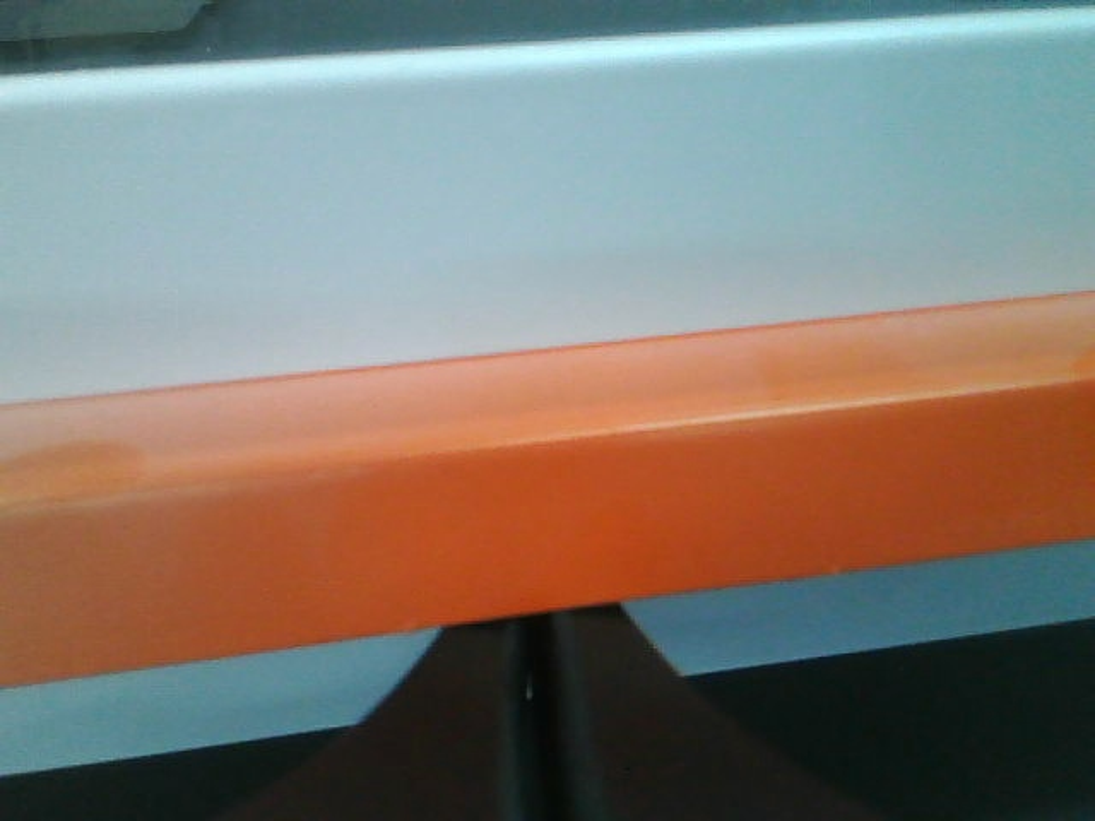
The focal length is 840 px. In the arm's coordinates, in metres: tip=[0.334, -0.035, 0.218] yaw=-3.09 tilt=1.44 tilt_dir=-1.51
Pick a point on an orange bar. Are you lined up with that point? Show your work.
Orange bar: pixel (548, 513)
Going straight down, the gripper lands at: (530, 582)
Gap right in the image ≈ 0.003 m
Gap up in the image ≈ -0.022 m, ignoring height (the point only appears above the landing spot because of the viewpoint)
Image right, in the arm's axes = (cos(yaw), sin(yaw)) = (cos(-3.09), sin(-3.09)) = (-0.999, -0.052)
Image up, in the arm's axes = (-sin(yaw), cos(yaw)) = (0.052, -0.999)
Move = gap right · image right + gap up · image up = 0.003 · (-0.999, -0.052) + (-0.022) · (0.052, -0.999) = (-0.004, 0.022) m
Target = tip + move = (0.334, -0.035) + (-0.004, 0.022) = (0.330, -0.013) m
Distance to move = √((-0.004)² + 0.022²) = 0.022 m
Lined up (within 0.02 m)? 0.022 ≥ 0.02, so no
